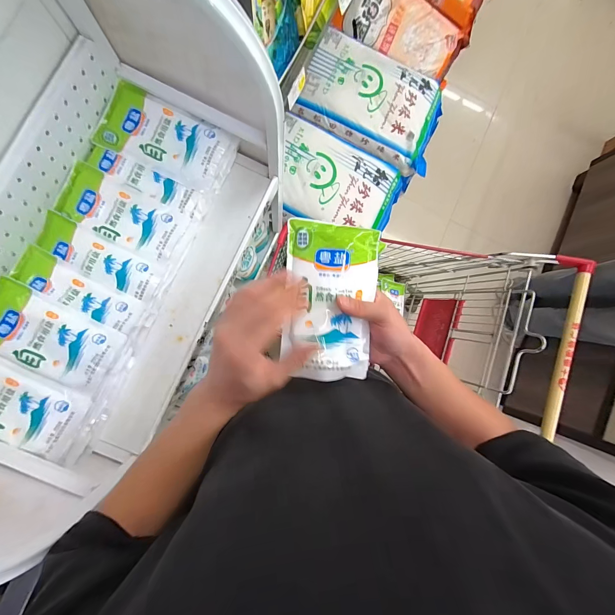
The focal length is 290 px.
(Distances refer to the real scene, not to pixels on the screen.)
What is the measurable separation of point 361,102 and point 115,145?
877 mm

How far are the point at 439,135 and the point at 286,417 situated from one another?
1834 millimetres

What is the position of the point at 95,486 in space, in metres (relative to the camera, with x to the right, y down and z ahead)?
(-0.298, 0.252, 0.405)

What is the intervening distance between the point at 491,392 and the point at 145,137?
93.0 centimetres

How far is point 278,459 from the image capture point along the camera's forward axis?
392 mm

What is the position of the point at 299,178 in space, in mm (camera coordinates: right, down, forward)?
(-26, -434, 964)

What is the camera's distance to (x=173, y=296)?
509mm

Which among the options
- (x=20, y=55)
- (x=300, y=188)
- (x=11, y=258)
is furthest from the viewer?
(x=300, y=188)

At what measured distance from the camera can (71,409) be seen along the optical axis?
415 mm

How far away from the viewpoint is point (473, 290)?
88.9 cm

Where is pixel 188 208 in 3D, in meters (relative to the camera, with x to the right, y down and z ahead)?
(-0.198, -0.165, 0.479)

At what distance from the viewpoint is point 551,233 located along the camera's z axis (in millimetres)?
1758

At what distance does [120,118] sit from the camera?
45.9 centimetres

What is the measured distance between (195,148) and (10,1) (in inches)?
8.94

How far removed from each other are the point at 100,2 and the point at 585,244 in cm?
200.7

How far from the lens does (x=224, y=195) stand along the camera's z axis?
53.9 cm

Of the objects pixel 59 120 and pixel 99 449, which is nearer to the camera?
pixel 59 120

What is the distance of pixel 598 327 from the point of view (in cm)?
115.9

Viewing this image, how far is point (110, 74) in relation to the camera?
44.8 centimetres

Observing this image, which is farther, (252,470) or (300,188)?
(300,188)

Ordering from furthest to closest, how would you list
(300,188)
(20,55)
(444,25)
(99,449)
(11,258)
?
(444,25) → (300,188) → (99,449) → (11,258) → (20,55)

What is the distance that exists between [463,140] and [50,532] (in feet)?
6.880

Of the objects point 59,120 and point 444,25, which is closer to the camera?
point 59,120
